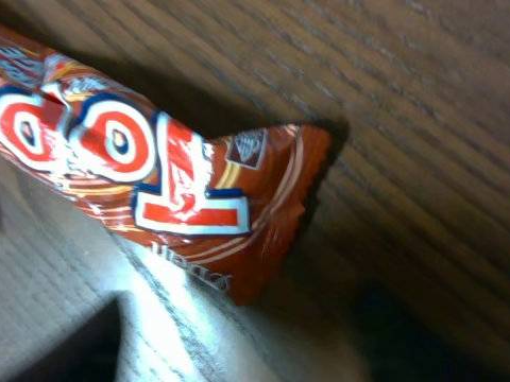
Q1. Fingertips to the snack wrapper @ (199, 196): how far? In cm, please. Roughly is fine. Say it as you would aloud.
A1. Three centimetres.

